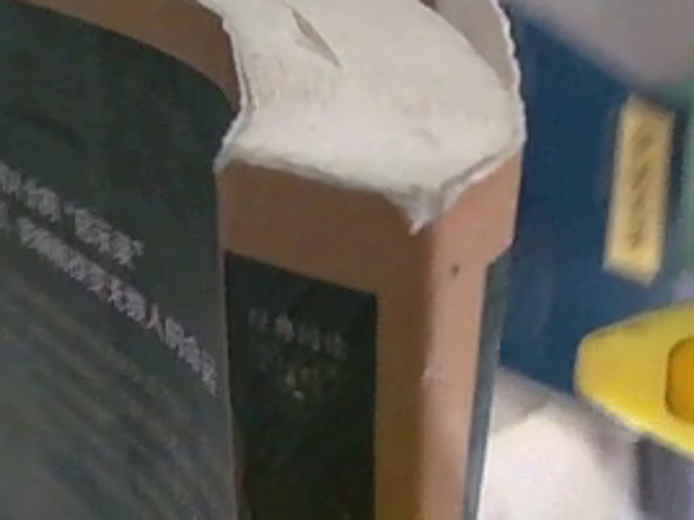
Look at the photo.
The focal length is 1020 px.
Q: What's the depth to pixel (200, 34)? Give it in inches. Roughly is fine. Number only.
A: 3
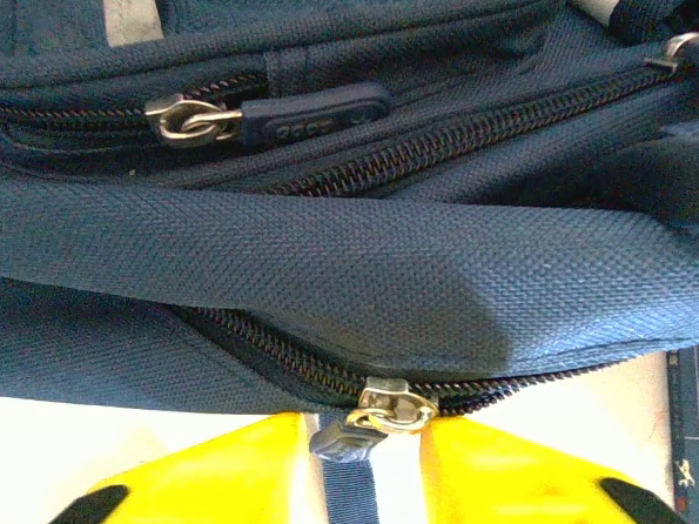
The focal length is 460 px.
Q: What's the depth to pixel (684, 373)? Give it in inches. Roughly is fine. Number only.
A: 10
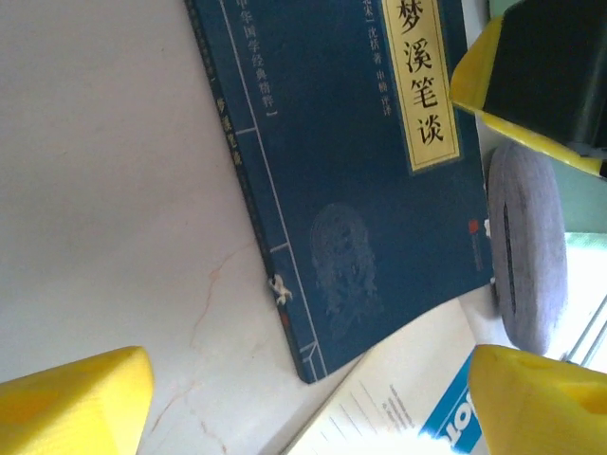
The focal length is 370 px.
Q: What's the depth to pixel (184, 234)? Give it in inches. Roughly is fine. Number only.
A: 6
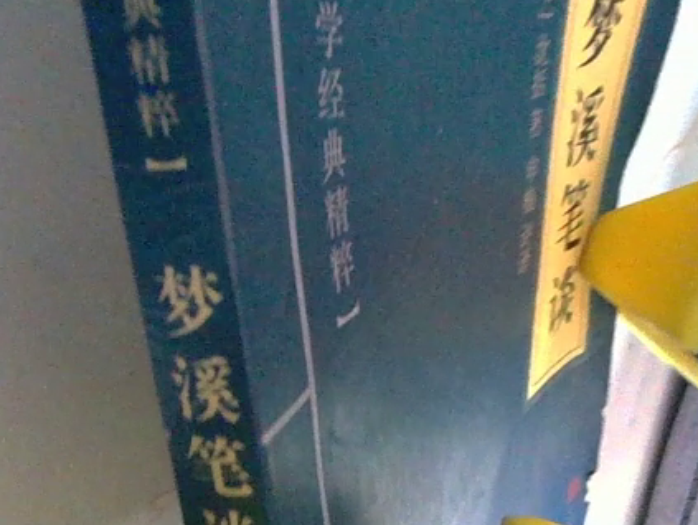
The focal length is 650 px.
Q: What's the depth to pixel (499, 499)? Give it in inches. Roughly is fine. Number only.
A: 5
